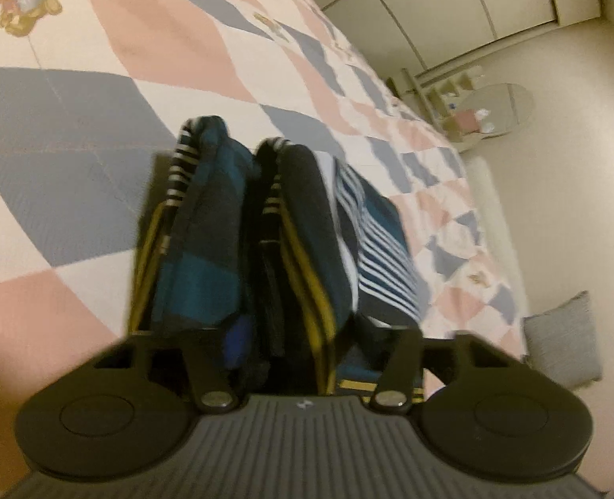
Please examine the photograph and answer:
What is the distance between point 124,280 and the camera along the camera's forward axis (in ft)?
0.416

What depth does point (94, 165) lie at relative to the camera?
4.88 inches

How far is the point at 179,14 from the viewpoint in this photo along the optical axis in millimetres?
186

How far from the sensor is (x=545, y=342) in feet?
3.012

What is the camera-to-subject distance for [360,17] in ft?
4.519

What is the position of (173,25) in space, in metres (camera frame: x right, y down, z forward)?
(-0.115, -0.191, 0.181)

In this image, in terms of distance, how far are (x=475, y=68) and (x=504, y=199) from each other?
3.322 ft

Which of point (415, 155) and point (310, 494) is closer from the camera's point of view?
point (310, 494)

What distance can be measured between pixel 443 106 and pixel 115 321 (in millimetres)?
2048

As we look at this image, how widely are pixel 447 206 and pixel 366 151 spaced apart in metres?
0.461

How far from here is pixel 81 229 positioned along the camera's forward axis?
113 mm

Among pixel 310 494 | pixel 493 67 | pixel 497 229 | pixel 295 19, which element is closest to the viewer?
pixel 310 494

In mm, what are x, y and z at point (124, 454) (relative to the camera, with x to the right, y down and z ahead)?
(-36, 41, 40)

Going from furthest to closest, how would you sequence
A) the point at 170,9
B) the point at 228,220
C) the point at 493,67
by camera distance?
1. the point at 493,67
2. the point at 170,9
3. the point at 228,220

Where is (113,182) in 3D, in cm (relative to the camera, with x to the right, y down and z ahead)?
(-10.5, -3.6, 13.2)

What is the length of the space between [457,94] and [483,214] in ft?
3.251

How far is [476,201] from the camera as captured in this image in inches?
48.54

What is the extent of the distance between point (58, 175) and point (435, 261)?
70.0 cm

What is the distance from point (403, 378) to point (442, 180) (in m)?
0.930

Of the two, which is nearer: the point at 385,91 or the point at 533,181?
the point at 385,91

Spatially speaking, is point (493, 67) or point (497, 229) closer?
point (497, 229)

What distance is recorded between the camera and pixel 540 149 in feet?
4.068

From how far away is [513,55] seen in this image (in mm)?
1389
